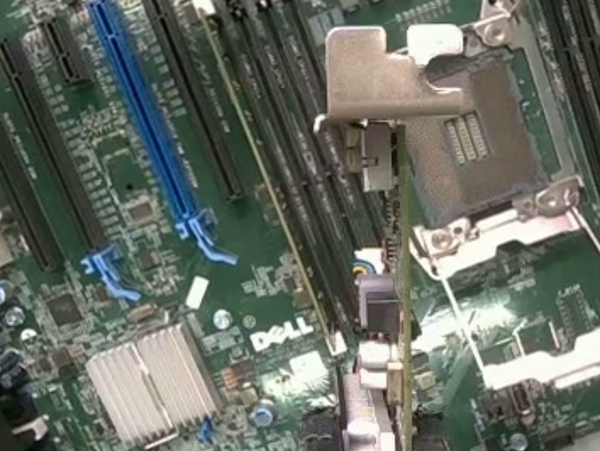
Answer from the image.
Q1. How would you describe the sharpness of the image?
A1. The image is somewhat soft, and fine details are not crisp.

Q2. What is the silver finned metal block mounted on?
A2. The green circuit board

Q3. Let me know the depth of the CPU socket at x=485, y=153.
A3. approximately 26.7 cm

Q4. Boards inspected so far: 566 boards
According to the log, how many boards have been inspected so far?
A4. A total of 566 boards have been inspected so far.

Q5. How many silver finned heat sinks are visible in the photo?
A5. One

